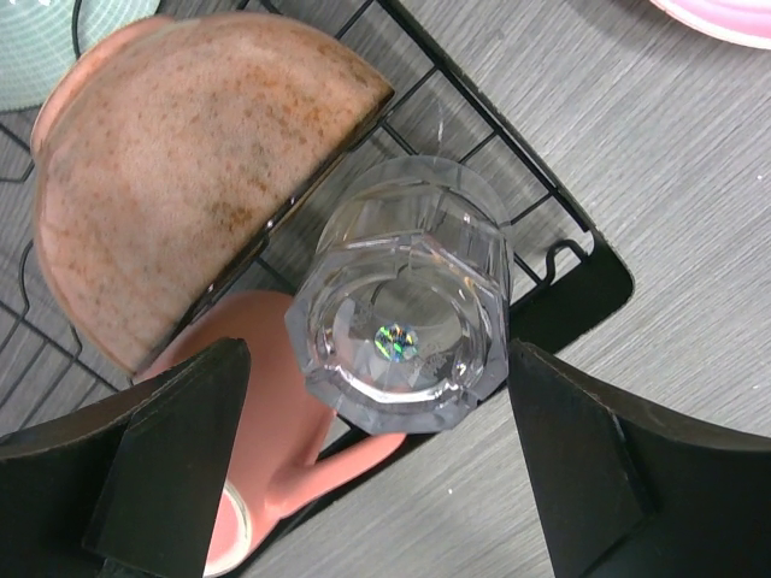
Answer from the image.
### Counting pixel columns from the left edge, does the pink mug at 264,434 come before the middle column?
Yes

### In a vertically flipped version of this photo, is the mint-green bowl at 84,29 on the right or left?
Left

